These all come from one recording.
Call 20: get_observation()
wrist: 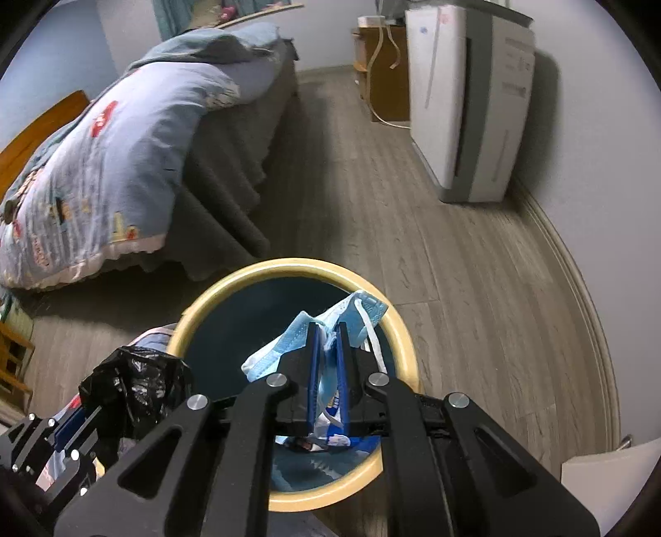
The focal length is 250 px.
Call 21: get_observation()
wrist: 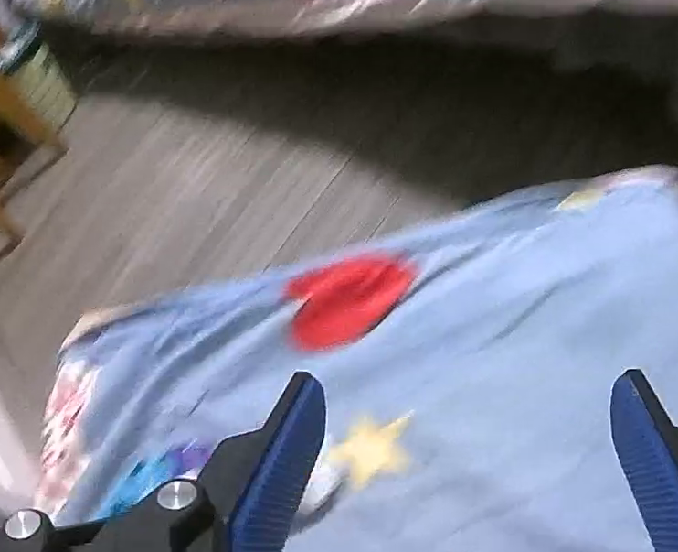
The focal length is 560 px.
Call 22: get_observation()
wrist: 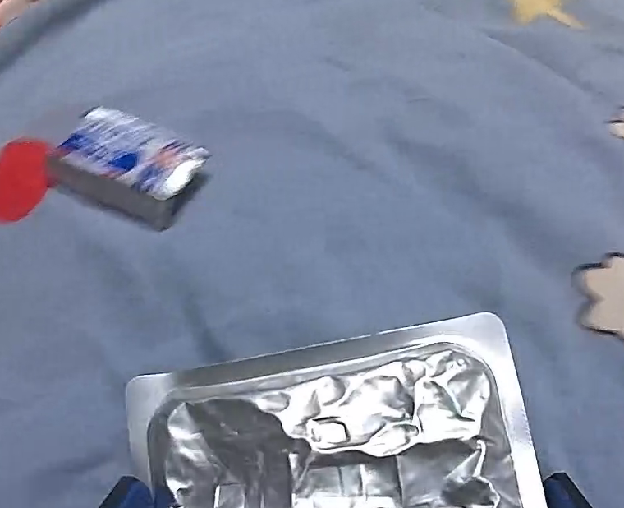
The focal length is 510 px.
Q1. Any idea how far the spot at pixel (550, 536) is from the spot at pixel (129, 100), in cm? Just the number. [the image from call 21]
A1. 136.7

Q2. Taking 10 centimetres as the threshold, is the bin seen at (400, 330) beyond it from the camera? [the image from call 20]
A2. Yes.

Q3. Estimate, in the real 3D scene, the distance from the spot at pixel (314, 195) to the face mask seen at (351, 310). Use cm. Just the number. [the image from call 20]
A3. 69.8

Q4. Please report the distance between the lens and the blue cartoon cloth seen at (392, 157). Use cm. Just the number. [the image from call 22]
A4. 15.7

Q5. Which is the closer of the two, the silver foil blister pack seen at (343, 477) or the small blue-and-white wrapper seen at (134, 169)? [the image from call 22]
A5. silver foil blister pack

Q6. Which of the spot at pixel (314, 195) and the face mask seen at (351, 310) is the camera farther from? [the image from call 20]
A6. spot at pixel (314, 195)

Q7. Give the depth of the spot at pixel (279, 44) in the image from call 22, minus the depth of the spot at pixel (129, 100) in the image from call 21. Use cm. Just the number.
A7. -111.9

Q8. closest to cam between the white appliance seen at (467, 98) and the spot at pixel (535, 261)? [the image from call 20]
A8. white appliance seen at (467, 98)

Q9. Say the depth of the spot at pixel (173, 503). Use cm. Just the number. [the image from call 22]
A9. 10.2

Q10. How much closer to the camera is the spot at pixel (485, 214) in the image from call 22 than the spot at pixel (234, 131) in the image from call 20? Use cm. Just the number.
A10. 34.0

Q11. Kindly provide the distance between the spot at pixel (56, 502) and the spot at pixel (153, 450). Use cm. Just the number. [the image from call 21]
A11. 10.9

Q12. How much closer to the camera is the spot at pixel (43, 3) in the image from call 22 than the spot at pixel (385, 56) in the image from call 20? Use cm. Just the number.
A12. 56.3

